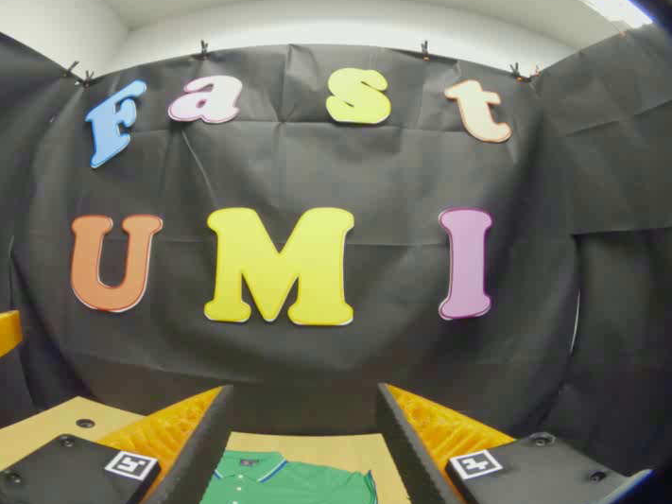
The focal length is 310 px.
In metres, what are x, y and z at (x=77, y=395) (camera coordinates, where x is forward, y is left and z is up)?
(0.559, 0.761, -0.496)

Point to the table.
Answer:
(46, 435)

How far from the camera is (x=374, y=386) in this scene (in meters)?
0.68

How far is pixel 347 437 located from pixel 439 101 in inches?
45.79

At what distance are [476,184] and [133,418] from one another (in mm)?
1191

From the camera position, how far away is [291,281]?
2.316ft

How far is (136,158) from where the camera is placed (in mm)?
717

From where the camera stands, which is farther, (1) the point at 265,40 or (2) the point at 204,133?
(1) the point at 265,40

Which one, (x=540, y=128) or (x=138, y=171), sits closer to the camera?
(x=138, y=171)

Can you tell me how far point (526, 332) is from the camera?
2.370 ft

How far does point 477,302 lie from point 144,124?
114.5 centimetres

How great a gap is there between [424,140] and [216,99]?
2.143ft

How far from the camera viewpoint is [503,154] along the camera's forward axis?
80.5cm

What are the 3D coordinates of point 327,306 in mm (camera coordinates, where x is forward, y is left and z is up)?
(701, 18, -145)

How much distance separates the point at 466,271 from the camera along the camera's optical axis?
73.5cm

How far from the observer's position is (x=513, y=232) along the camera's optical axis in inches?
30.07

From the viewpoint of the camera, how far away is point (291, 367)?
0.67 m
